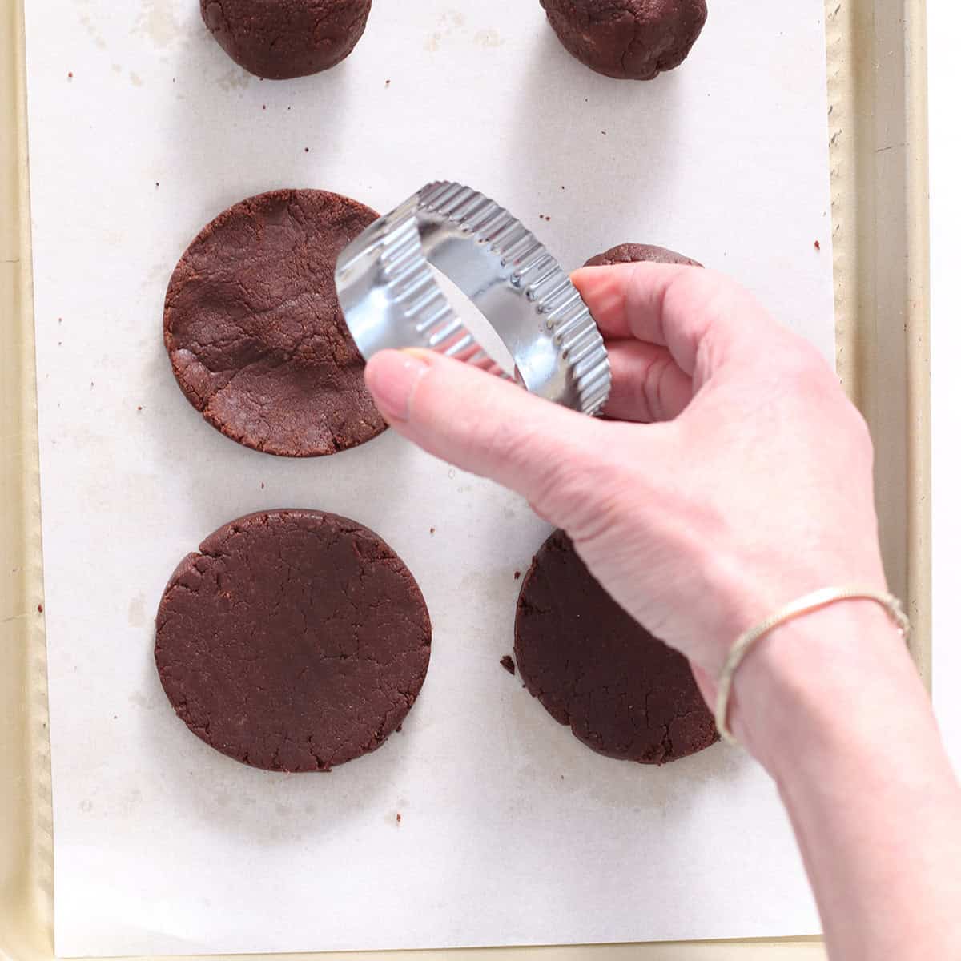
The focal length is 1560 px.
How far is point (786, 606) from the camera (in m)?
0.311
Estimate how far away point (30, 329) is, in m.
0.431
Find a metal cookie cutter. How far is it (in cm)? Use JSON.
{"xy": [487, 279], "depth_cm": 39.1}
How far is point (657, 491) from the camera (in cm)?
31.9
